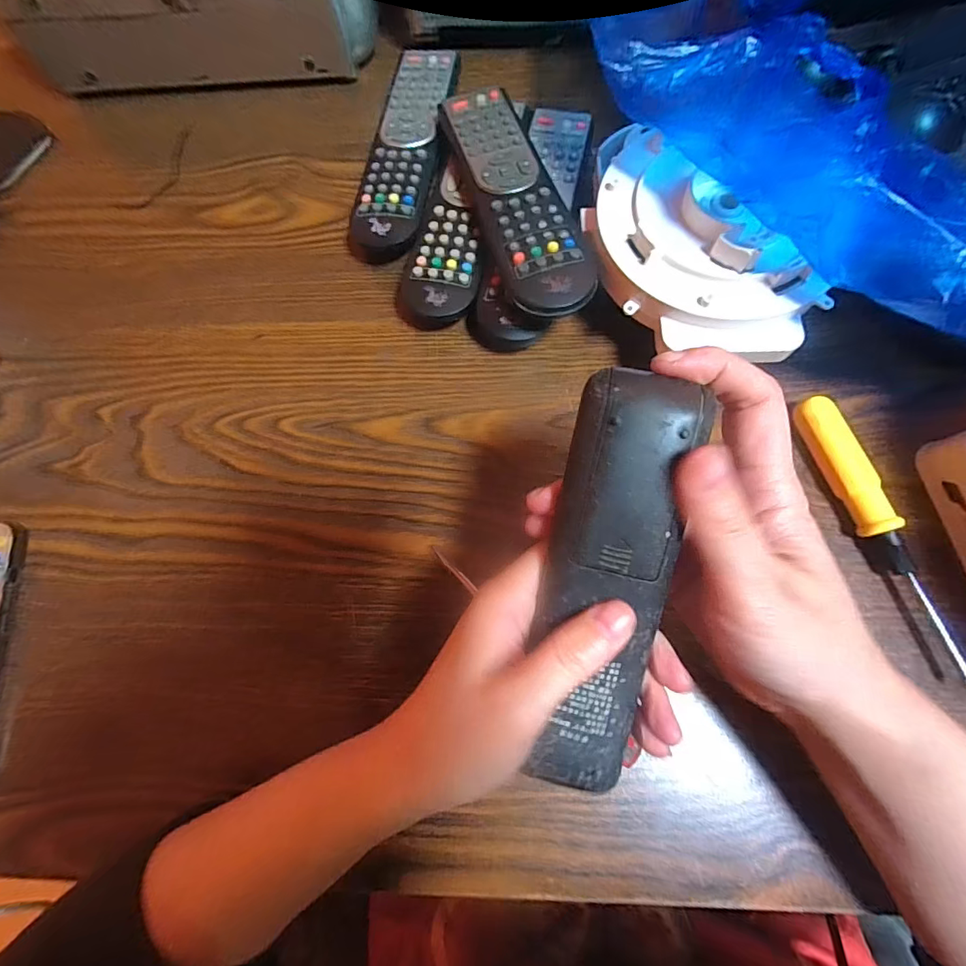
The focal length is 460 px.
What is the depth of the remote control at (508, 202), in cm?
28.8
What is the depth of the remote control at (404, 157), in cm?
34.0
